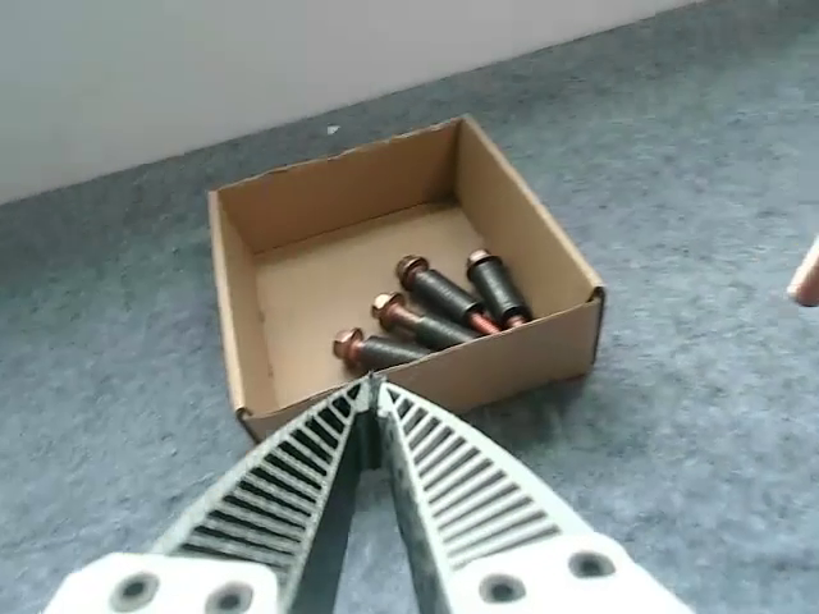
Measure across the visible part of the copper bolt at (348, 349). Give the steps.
True size ≈ 1.6 cm
Edge pixels: (348, 329), (348, 363)
Apparent size = 363 - 329 = 34 px
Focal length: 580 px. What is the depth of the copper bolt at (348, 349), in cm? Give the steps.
Distance = focal length × true size / apparent size = 580 × 1.6 / 34 = 27.3 cm
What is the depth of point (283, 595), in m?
0.074
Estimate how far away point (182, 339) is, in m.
0.316
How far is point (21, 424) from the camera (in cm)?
29.4
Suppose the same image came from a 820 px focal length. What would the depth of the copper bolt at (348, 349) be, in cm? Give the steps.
Distance = focal length × true size / apparent size = 820 × 1.6 / 34 = 38.6 cm
